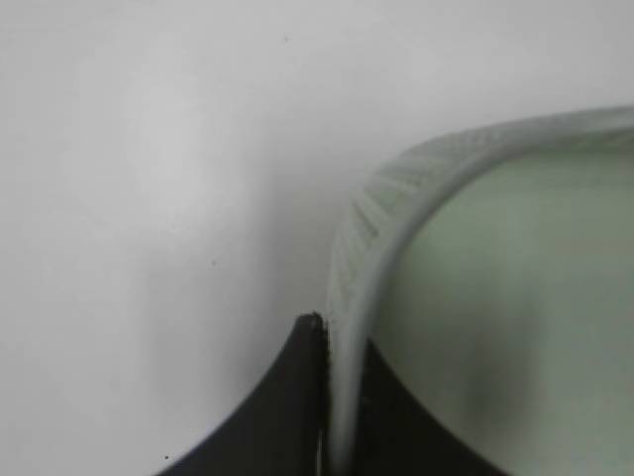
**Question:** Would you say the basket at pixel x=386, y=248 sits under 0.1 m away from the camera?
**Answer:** No.

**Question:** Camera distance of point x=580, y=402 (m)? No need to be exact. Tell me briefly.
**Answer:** The camera is separated from point x=580, y=402 by 0.20 m.

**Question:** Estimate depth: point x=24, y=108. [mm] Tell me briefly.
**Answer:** The distance from the camera to point x=24, y=108 is 185 mm.

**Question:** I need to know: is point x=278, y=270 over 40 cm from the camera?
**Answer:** No.

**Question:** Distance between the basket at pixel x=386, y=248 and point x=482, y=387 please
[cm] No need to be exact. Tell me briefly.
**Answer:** The distance of the basket at pixel x=386, y=248 from point x=482, y=387 is about 7 cm.

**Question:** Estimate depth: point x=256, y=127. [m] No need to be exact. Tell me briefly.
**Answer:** Point x=256, y=127 has a depth from the camera of 0.20 m.

